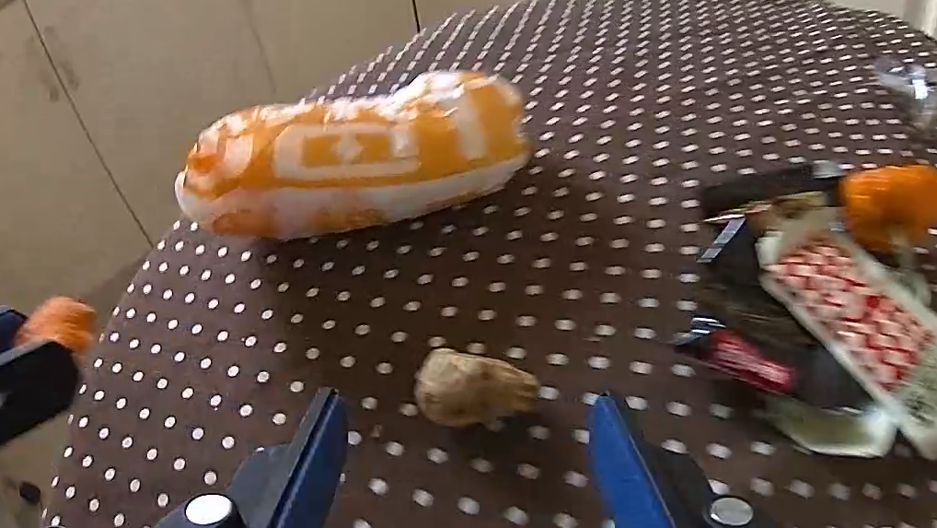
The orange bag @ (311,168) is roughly 0.042 m across.
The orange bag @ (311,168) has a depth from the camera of 0.171 m.
